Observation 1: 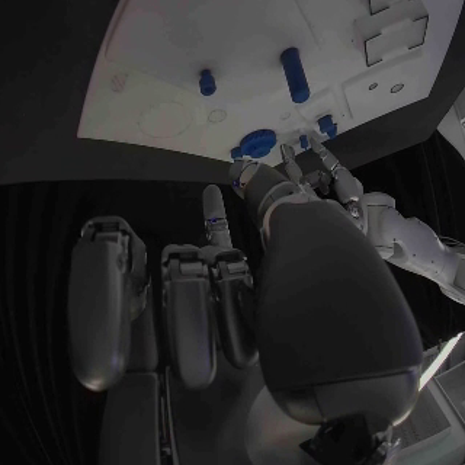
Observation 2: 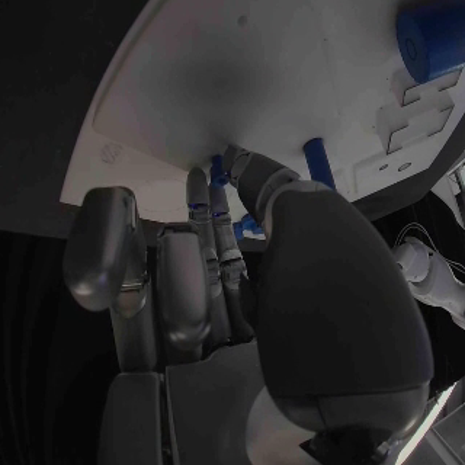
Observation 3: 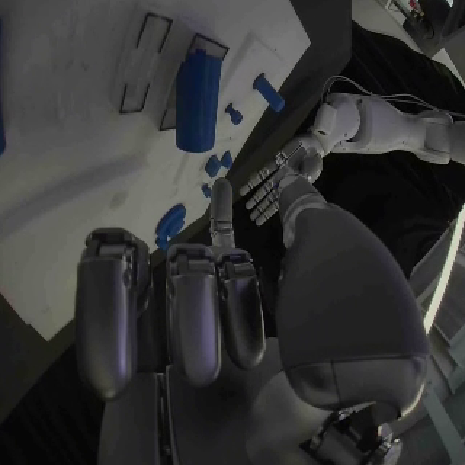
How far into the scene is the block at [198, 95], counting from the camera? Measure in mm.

Around 120 millimeters.

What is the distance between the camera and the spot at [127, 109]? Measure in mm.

Around 112 millimeters.

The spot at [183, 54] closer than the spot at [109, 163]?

Yes.

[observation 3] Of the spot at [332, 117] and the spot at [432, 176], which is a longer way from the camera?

The spot at [432, 176].

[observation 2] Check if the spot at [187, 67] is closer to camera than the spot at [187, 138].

Yes.

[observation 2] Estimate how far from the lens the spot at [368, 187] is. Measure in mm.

Around 274 millimeters.

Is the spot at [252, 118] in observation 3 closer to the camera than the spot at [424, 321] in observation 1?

Yes.

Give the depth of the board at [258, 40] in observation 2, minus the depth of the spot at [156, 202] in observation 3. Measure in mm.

-197 millimeters.

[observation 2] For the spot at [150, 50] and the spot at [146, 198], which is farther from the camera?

The spot at [146, 198].

